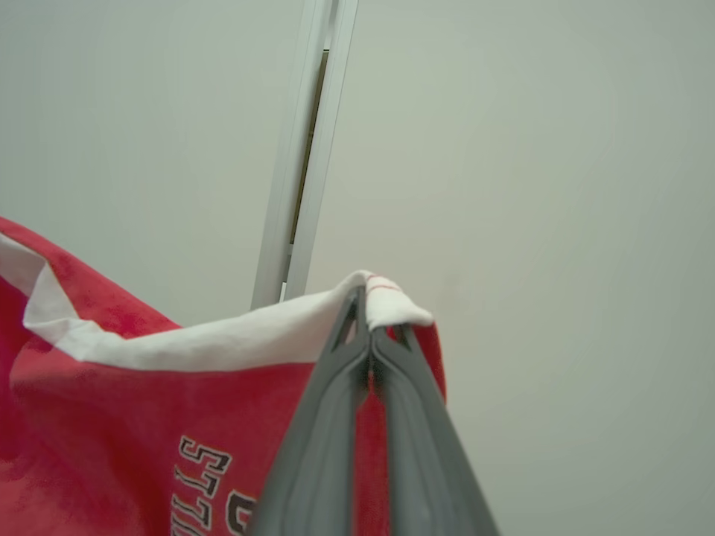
<question>For this image, determine the depth of the spot at [252, 32].
A) 143 mm
B) 284 mm
C) 1117 mm
D) 563 mm</question>
<answer>D</answer>
<question>I'm wondering how far the spot at [392, 258] is from the spot at [585, 190].
A) 509 mm
B) 124 mm
C) 252 mm</question>
<answer>C</answer>
<question>How much distance separates the camera from the spot at [255, 287]?
A) 798 mm
B) 543 mm</question>
<answer>B</answer>
